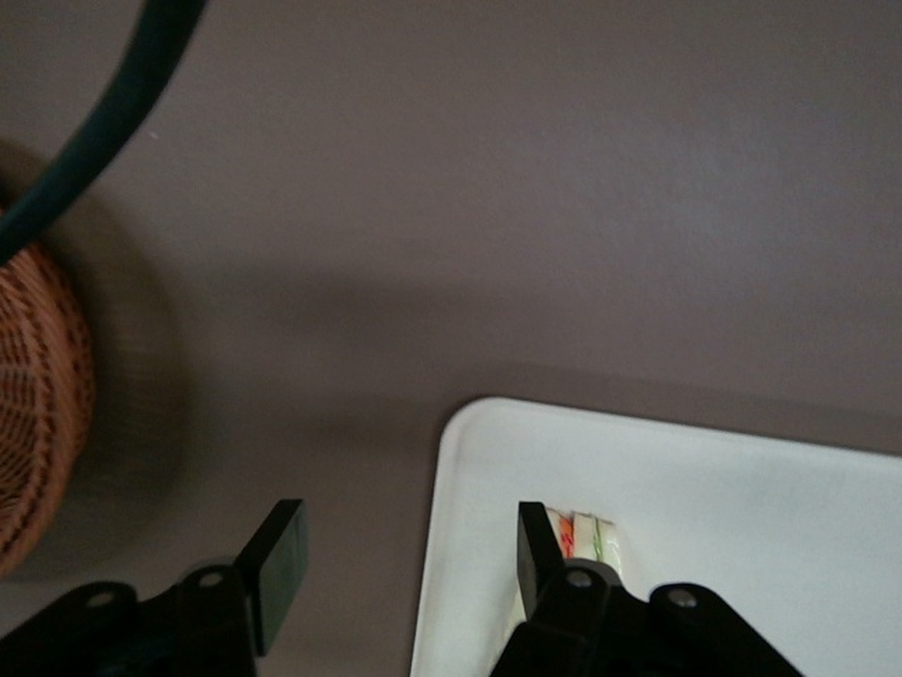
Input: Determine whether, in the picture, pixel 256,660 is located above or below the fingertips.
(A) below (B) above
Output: (A) below
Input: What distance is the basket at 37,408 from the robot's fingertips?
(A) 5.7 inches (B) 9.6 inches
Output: (B) 9.6 inches
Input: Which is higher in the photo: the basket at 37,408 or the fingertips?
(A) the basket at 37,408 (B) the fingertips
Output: (A) the basket at 37,408
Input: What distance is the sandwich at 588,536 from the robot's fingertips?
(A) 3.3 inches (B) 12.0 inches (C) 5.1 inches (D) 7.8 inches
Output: (D) 7.8 inches
